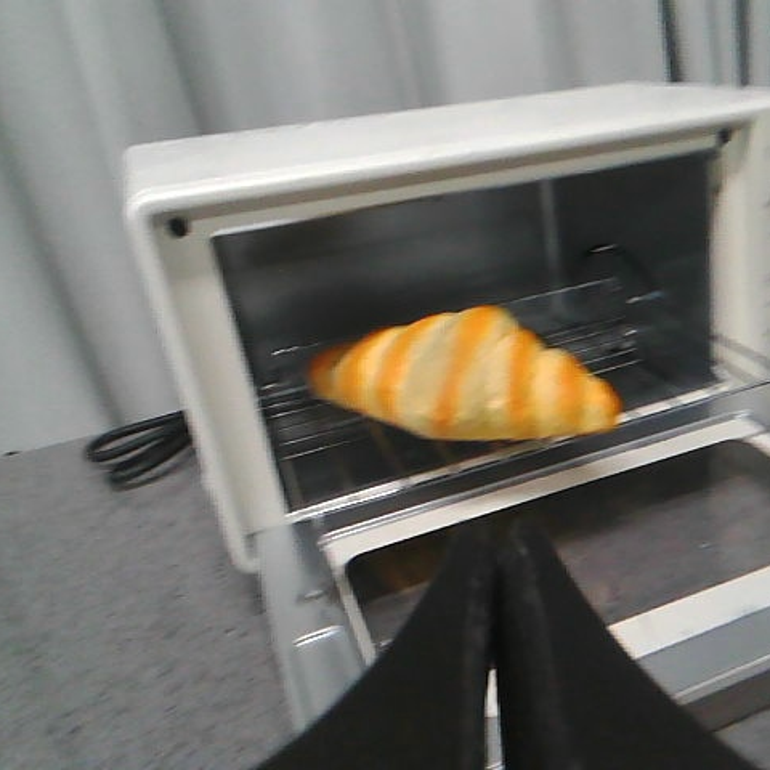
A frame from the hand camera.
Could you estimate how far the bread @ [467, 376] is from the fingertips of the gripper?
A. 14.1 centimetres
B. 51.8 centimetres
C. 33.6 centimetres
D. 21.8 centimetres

D

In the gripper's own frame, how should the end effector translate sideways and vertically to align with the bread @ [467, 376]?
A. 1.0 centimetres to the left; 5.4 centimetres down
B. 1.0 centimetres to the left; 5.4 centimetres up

A

